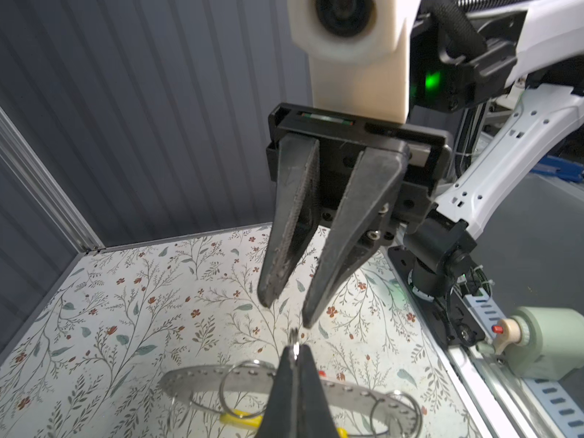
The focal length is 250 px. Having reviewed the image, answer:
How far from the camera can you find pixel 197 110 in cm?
52.3

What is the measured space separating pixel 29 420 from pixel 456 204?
666mm

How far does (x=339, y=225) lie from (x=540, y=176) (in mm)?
863

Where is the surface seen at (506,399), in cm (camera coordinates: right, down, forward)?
(27.4, 21.5, 31.0)

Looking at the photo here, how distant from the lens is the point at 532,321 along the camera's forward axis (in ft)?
0.957

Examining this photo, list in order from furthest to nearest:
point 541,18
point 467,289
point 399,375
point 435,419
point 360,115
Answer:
point 467,289 → point 399,375 → point 435,419 → point 541,18 → point 360,115

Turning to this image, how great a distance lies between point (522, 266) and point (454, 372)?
0.261 meters

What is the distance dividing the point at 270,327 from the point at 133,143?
474 mm

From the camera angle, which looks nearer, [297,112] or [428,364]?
[297,112]

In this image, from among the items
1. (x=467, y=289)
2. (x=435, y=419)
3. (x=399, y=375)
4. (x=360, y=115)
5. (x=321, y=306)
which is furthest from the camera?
(x=467, y=289)

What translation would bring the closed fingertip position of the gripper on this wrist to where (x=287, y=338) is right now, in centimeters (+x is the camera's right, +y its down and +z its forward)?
(-0.7, 13.1, 30.8)

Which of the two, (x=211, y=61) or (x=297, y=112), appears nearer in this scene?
(x=297, y=112)

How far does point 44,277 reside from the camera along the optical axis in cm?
55.9

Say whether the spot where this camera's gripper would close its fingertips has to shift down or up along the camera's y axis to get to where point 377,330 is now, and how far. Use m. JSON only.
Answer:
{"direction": "down", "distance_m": 0.117}

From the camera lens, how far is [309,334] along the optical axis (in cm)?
40.3

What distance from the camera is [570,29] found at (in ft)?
0.723

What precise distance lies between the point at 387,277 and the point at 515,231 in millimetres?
316

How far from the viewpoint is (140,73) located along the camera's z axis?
475 millimetres

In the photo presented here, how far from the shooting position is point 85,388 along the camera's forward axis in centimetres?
37.8

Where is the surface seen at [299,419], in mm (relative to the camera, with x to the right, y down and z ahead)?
(2, 50, 66)

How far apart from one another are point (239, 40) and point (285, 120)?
0.423 m

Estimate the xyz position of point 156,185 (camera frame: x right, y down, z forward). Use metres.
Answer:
(-0.334, -0.077, 0.609)

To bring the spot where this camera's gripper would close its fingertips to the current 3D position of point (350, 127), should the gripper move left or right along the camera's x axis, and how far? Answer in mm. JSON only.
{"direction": "right", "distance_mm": 31}

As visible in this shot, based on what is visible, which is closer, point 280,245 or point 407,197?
point 280,245

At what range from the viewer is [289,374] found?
0.077 meters

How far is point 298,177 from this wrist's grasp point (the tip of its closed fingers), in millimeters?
75

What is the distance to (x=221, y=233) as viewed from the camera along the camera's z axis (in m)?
0.622
